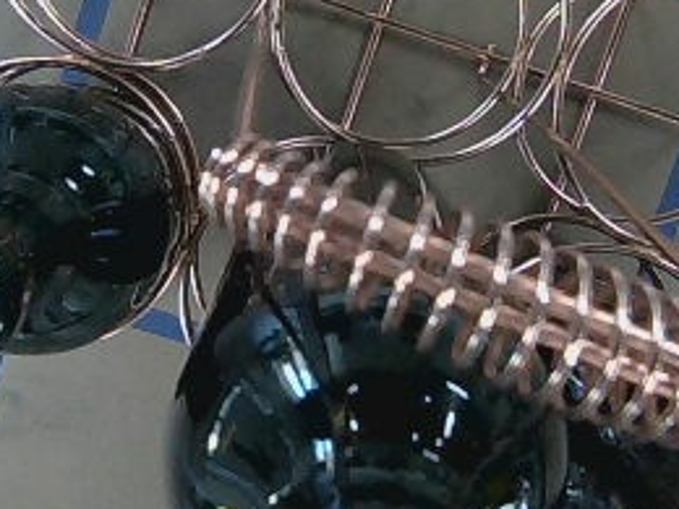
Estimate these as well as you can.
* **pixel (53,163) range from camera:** 29.9 centimetres
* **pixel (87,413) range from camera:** 48.2 centimetres
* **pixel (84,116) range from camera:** 32.3 centimetres
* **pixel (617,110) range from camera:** 47.0 centimetres
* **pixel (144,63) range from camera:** 44.2 centimetres
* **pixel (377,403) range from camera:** 18.9 centimetres
